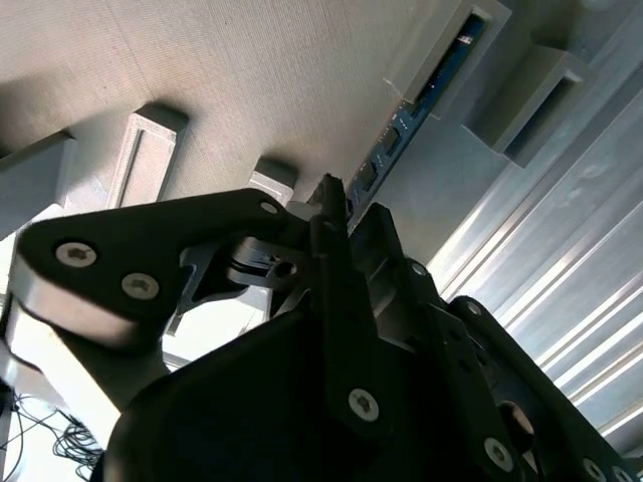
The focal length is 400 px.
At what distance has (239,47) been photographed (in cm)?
13.8

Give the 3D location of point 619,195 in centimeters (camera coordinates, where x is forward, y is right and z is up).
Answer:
(17.3, 13.1, 1.9)

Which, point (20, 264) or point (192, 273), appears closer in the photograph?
point (20, 264)

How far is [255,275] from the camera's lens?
0.367ft

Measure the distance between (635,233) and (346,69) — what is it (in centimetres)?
15.5

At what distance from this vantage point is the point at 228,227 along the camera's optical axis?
101 millimetres

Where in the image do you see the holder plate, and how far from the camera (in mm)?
(252, 81), 144 mm

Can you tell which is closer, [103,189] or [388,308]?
[388,308]

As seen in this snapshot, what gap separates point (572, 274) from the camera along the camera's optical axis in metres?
0.195

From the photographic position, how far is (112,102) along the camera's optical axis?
0.149 metres

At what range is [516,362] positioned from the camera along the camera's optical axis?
0.104 m

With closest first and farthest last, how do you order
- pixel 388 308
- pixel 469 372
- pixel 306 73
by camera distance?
pixel 469 372, pixel 388 308, pixel 306 73

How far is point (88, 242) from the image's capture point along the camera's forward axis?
76 millimetres

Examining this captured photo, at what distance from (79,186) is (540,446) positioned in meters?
0.185

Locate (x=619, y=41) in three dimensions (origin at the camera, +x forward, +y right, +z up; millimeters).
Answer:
(140, 106, 70)

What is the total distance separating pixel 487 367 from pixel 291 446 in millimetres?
65

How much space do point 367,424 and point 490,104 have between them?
0.126m

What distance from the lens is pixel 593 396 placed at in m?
0.241
